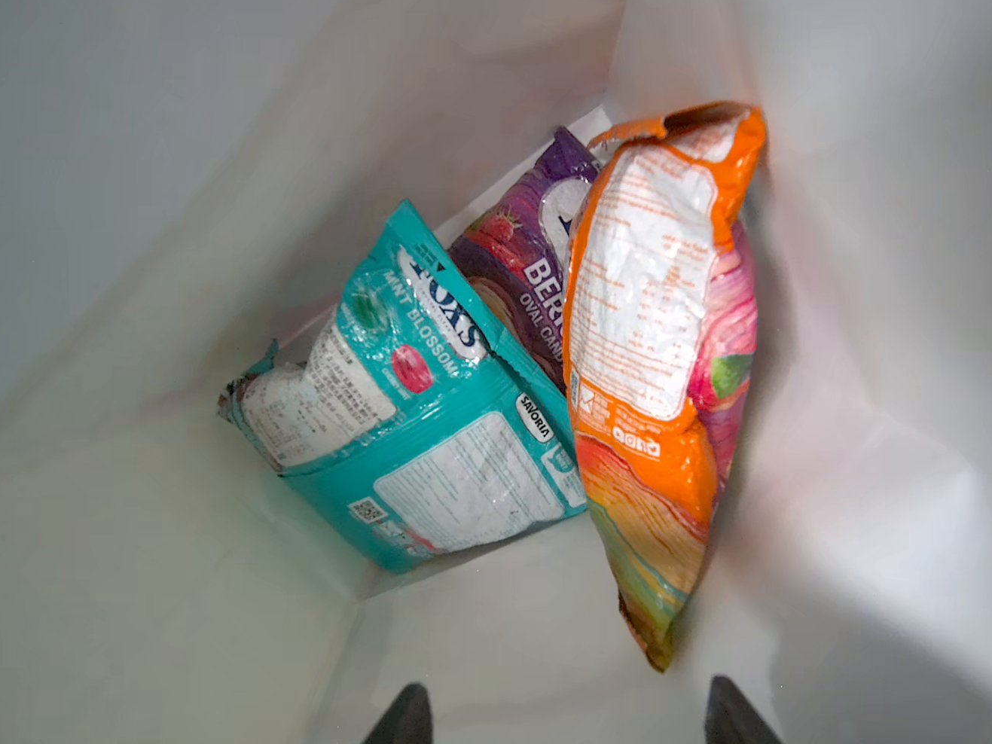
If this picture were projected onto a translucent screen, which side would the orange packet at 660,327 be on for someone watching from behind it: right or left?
Left.
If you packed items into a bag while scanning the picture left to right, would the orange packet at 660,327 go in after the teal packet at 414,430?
Yes.
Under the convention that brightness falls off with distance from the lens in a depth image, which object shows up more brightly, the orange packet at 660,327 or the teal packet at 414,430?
The orange packet.
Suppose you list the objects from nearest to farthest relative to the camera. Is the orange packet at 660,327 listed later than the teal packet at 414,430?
No.
